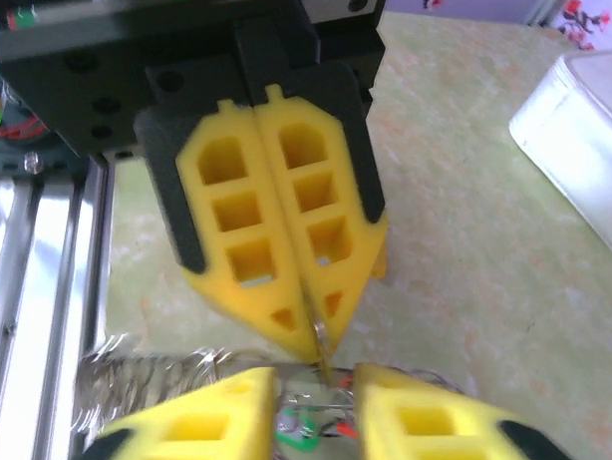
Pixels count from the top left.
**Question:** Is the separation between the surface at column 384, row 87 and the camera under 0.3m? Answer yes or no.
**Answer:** No

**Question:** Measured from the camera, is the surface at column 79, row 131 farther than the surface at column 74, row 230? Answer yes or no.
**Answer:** No

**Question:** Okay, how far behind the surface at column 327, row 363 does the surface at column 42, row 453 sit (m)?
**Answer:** 0.125

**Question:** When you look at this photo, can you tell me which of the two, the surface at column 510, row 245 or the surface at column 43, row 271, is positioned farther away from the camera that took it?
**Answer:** surface at column 510, row 245

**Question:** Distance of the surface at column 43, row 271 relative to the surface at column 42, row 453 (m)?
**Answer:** 0.119

